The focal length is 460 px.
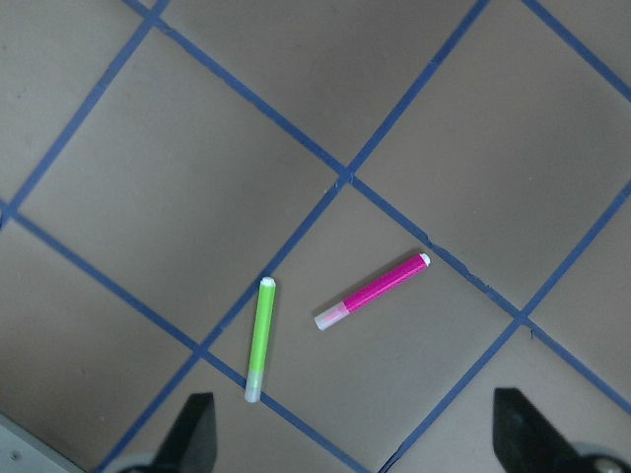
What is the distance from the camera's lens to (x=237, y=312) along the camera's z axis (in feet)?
1.538

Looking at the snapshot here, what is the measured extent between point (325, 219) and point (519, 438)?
0.342 m

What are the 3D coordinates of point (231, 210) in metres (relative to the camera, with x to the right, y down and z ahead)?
(-0.086, -0.026, 0.455)

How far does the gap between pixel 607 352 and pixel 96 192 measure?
1.799 ft

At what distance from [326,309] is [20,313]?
0.313 metres

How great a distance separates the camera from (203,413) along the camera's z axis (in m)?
0.132

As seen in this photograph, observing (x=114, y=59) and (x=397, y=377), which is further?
(x=397, y=377)

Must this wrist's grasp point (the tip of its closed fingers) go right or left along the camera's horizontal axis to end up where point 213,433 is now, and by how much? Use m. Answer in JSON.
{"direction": "left", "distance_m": 0.044}

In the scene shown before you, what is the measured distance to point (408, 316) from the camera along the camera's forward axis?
472 mm

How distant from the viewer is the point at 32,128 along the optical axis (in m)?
0.442

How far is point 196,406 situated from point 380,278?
1.124 feet

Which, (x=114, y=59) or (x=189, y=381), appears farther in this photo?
(x=189, y=381)

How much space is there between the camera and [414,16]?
433 millimetres

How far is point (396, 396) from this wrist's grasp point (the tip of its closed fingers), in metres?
0.349

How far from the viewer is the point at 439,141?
44.9 centimetres

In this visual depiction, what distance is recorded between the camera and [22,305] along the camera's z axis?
465mm

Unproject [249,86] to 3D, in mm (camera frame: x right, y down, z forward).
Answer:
(-65, -144, 439)

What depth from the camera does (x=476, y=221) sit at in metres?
0.459

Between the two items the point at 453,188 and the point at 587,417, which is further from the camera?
the point at 587,417

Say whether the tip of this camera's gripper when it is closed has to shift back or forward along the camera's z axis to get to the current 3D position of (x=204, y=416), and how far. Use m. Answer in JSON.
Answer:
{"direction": "back", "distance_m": 0.028}

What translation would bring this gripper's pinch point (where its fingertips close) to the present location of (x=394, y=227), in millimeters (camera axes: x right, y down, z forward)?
(66, -67, 299)

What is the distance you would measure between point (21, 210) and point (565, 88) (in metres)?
0.546

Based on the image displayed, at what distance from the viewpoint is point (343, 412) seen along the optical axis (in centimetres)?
48.4

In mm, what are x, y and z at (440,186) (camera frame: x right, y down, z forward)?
(121, -49, 454)

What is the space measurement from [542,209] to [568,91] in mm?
116
